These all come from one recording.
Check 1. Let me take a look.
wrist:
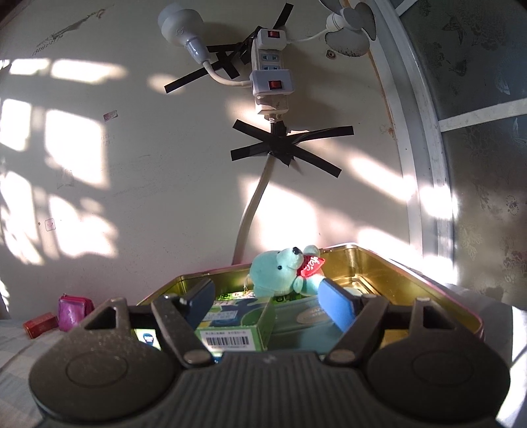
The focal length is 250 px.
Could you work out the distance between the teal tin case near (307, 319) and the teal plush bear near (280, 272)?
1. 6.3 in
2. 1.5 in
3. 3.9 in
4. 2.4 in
3
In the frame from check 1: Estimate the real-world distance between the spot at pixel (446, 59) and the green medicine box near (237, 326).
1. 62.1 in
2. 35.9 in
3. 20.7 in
3
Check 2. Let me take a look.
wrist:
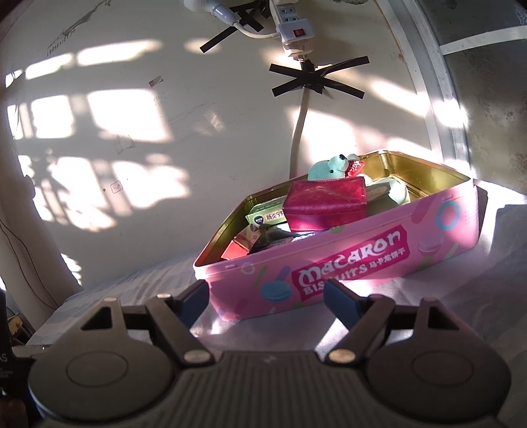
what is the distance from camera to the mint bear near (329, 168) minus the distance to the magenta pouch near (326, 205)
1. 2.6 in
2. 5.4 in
2
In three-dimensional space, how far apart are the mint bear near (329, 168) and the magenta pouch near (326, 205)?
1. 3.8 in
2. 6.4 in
2
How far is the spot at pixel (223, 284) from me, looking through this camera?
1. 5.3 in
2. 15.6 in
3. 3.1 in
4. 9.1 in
4
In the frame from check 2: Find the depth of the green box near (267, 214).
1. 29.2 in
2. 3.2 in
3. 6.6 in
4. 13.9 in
4
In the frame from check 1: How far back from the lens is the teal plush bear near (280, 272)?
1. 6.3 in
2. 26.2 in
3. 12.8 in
3
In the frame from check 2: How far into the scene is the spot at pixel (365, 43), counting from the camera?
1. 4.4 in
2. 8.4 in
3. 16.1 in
3
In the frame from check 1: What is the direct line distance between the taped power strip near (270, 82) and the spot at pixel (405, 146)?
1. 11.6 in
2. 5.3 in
1
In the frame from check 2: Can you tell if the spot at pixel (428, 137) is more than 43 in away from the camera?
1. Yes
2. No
2
